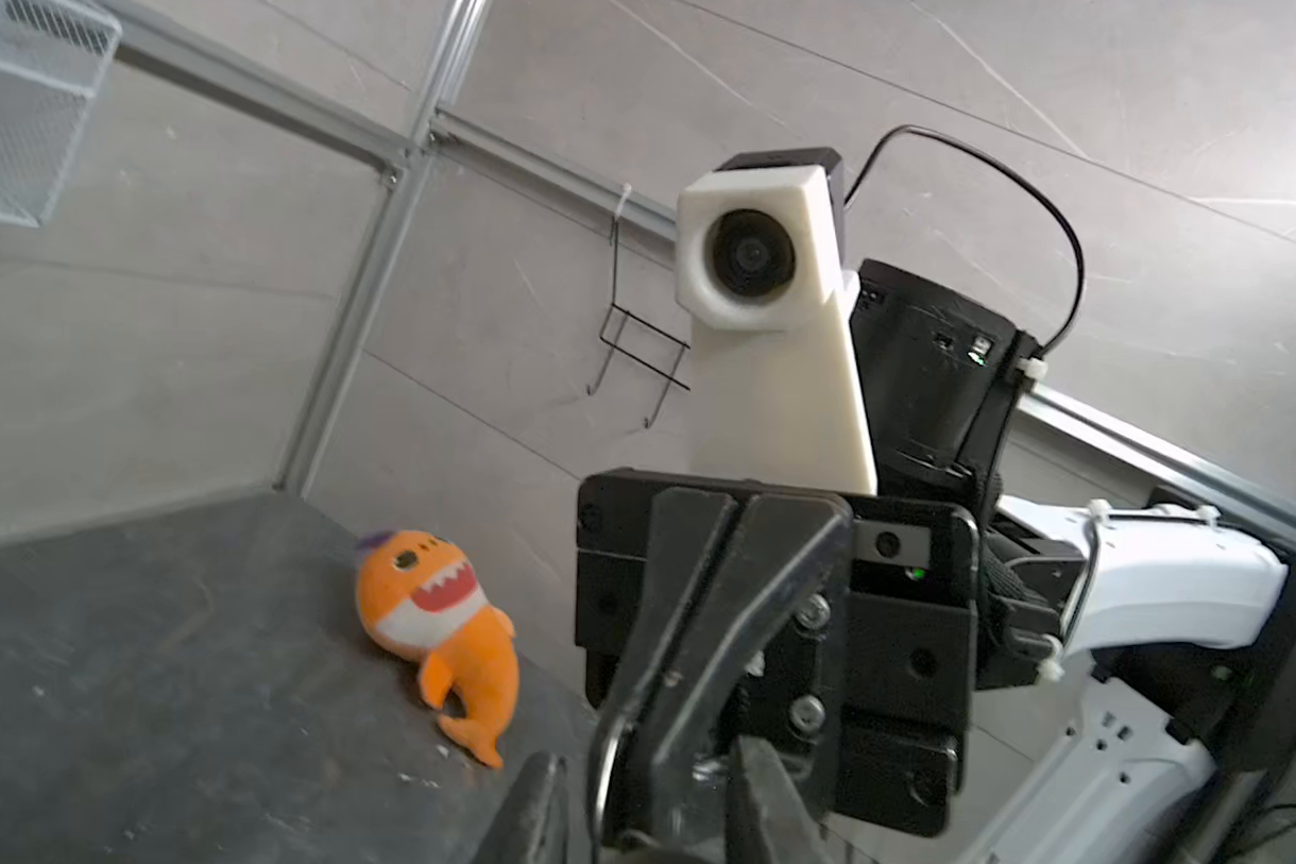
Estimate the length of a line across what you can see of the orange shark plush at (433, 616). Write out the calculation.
Physical size ≈ 21.4 cm
Edges: (372, 536), (511, 718)
Size in the image = √((511 - 372)² + (718 - 536)²) = 229 px
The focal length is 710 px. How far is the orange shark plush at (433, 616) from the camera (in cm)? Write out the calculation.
Depth = focal length × physical size / size in the image = 710 × 21.4 / 229 = 66.3 cm
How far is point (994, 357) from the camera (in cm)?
23.7
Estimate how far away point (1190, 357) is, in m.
0.654
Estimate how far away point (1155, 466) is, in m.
0.646
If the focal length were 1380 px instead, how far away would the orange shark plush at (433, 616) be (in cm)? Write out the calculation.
Depth = focal length × physical size / size in the image = 1380 × 21.4 / 229 = 129.0 cm
